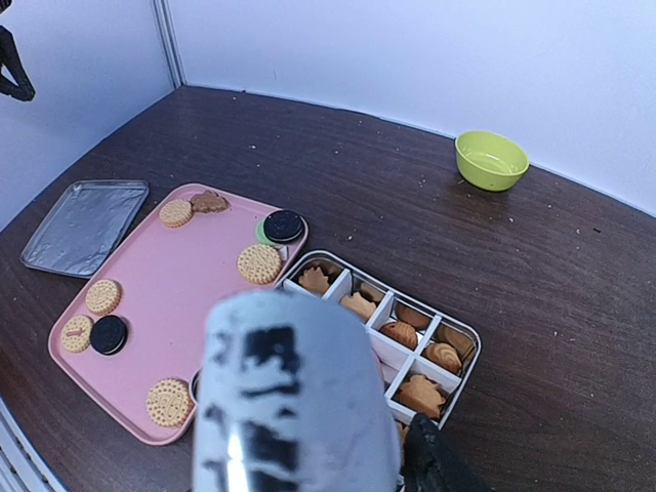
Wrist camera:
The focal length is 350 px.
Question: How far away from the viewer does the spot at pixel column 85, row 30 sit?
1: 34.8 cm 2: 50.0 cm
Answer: 2

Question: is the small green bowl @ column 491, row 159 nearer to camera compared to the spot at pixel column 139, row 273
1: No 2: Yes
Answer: 1

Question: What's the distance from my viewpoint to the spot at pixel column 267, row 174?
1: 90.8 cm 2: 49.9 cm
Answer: 2

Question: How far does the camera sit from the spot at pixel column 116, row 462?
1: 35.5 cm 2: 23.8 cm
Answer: 2

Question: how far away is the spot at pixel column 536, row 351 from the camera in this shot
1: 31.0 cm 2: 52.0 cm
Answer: 1

